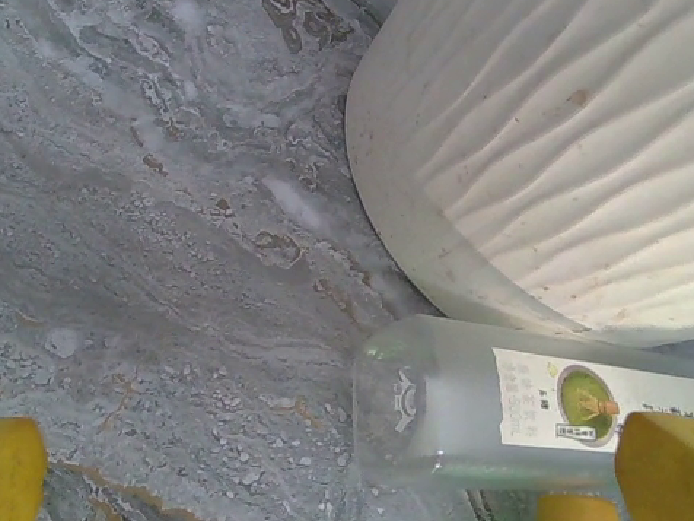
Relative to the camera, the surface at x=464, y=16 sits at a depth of 20.0 centimeters.
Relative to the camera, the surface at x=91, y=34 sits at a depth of 24.5 centimeters.
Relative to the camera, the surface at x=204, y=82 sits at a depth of 26.5 centimeters.
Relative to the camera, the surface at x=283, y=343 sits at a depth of 23.5 centimeters.
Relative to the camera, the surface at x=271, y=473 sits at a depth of 21.3 centimeters.
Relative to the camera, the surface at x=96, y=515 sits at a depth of 18.3 centimeters.
